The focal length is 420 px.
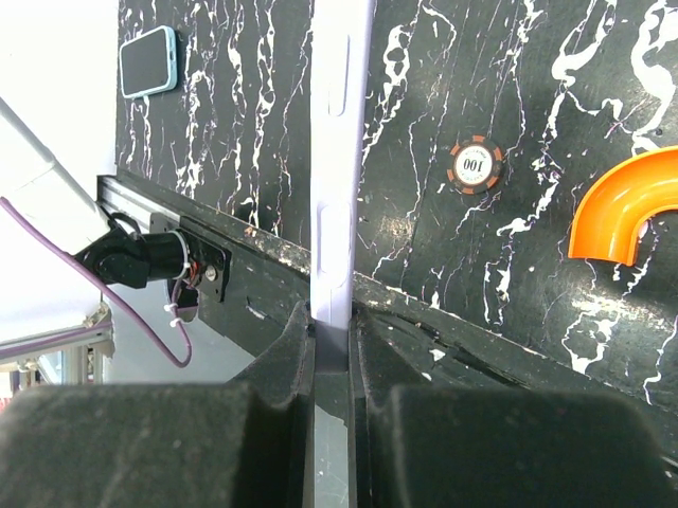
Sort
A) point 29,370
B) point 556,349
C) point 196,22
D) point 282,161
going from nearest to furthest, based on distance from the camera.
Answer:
point 556,349
point 282,161
point 196,22
point 29,370

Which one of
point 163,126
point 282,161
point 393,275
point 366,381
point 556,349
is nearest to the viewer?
point 366,381

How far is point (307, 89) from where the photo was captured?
0.388 metres

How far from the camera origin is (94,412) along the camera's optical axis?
1.30 inches

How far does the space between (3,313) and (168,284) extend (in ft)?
1.106

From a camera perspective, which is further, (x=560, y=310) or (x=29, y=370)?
(x=29, y=370)

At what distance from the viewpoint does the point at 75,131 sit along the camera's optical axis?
686 mm

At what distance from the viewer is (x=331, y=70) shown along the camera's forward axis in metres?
0.090

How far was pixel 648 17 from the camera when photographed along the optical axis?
0.721 ft

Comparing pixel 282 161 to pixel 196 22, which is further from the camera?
pixel 196 22

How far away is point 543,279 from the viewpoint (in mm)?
268

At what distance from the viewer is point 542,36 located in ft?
0.832

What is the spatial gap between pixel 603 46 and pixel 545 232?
110mm

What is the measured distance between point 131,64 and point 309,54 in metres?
0.361

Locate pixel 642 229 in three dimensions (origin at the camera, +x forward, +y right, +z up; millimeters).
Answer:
(230, 170, 16)

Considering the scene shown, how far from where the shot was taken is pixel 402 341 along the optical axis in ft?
1.157

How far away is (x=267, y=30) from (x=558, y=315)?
37.4 cm

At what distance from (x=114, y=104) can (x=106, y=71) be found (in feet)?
0.182

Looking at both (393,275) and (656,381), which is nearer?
(656,381)

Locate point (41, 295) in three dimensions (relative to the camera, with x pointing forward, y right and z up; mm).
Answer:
(730, -529, -67)

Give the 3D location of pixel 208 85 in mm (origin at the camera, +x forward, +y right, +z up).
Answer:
(493, -157, 207)

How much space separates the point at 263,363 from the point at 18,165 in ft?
1.286

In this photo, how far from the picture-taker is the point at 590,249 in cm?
23.7
